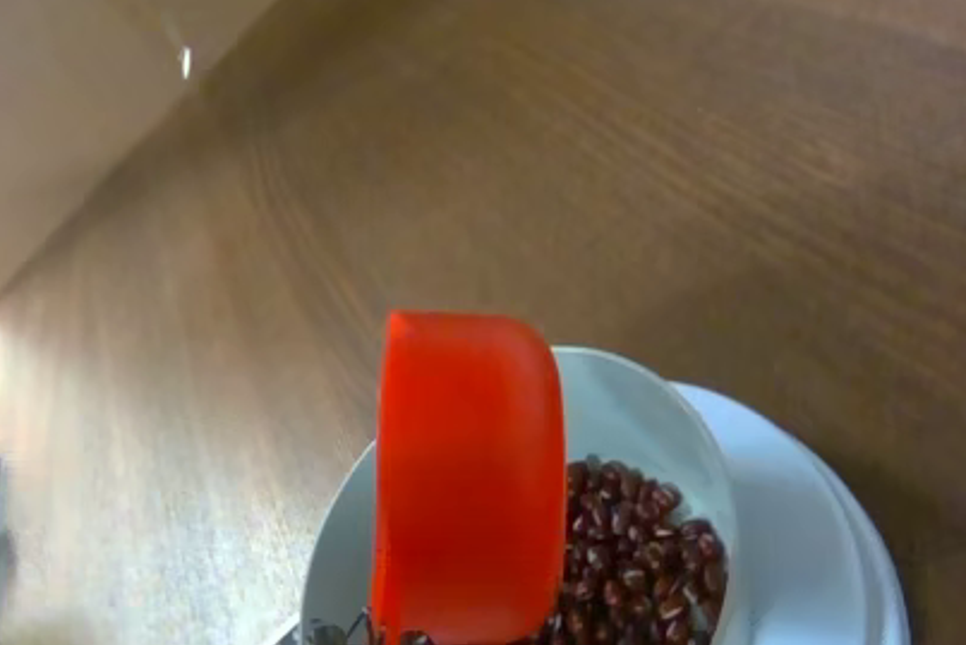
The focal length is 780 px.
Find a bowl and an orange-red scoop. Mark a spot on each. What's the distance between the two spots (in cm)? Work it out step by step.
Bowl: pixel (634, 423), depth: about 20.9 cm
Orange-red scoop: pixel (473, 449), depth: about 10.8 cm
Offset across the image: about 5.5 cm
Depth offset = 20.9 - 10.8 = 10.1 cm
Total distance = sqrt(offset across the image^2 + depth offset^2) = sqrt(5.5^2 + 10.1^2) = 11.5 cm
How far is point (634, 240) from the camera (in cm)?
33.6
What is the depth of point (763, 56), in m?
0.345
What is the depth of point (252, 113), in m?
0.722
